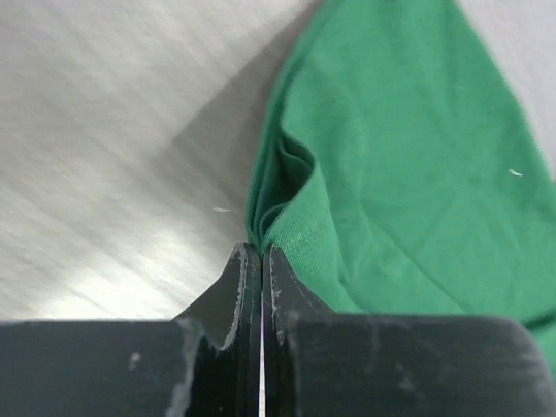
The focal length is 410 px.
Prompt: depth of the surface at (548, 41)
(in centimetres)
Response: 40.2 centimetres

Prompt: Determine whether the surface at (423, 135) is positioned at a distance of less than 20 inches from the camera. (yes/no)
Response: yes

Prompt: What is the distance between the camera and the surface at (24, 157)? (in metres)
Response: 0.177 metres

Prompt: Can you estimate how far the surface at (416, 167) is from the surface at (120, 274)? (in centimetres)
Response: 22.6 centimetres

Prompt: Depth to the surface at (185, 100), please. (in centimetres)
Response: 21.3 centimetres

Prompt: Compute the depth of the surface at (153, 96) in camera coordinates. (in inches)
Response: 8.0 inches

